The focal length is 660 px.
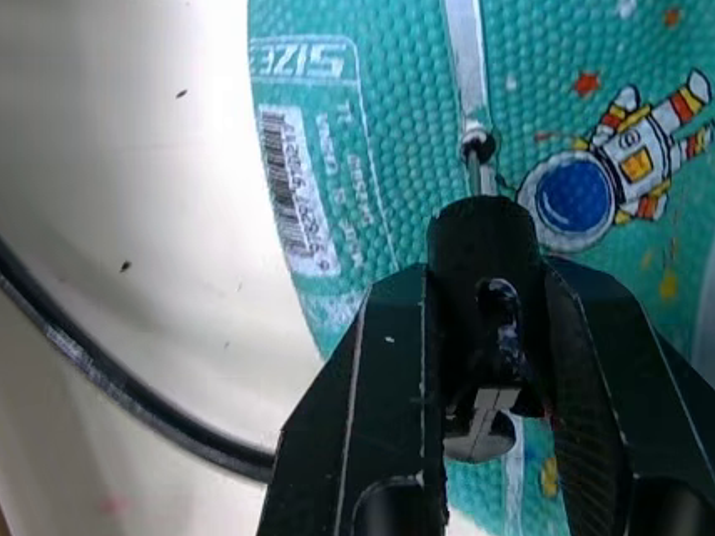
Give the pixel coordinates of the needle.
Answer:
(481, 171)

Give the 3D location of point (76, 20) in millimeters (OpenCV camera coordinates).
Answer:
(-76, -67, 179)

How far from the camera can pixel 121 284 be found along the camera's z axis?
0.184 meters

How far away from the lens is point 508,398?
0.284 feet

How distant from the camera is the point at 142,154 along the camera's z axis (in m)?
0.184

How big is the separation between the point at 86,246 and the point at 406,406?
0.460 ft

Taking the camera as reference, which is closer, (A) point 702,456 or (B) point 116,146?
(A) point 702,456

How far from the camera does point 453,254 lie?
9.3 centimetres

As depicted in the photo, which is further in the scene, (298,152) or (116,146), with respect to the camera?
(116,146)

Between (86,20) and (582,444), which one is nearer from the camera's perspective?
(582,444)

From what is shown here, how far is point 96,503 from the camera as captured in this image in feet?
0.623

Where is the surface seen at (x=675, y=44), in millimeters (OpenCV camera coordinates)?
(51, -36, 97)

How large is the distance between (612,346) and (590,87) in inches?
1.88

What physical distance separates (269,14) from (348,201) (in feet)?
0.115

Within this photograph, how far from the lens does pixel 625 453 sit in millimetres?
60

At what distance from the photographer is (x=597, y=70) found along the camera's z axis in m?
0.099

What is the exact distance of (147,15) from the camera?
18.2cm

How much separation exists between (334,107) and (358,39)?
1.1 centimetres
